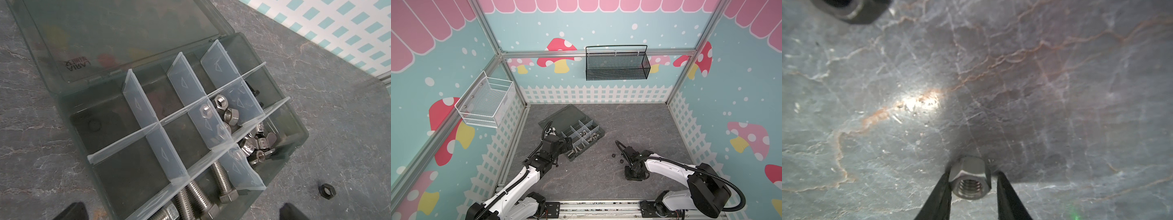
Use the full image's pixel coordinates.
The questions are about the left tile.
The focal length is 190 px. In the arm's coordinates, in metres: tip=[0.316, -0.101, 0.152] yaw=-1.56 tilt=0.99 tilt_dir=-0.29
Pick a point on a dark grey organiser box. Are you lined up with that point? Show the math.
Dark grey organiser box: at (298, 129)
Where the gripper would land if lowered vertically: (126, 211)
Error right in the picture: about 0.258 m
Error up in the picture: about 0.108 m
Picture right, in the arm's axes = (cos(yaw), sin(yaw)) = (cos(-1.56), sin(-1.56)) = (0.011, -1.000)
Picture up, in the arm's axes = (-sin(yaw), cos(yaw)) = (1.000, 0.011)
Move = error right * picture right + error up * picture up = 0.258 * (0.011, -1.000) + 0.108 * (1.000, 0.011) = (0.111, -0.257) m
Goal = tip + move = (0.316, -0.101) + (0.111, -0.257) = (0.427, -0.358) m
Distance to move = sqrt(0.111^2 + (-0.257)^2) = 0.280 m
Lined up (within 0.02 m)? 0.280 >= 0.02, so no
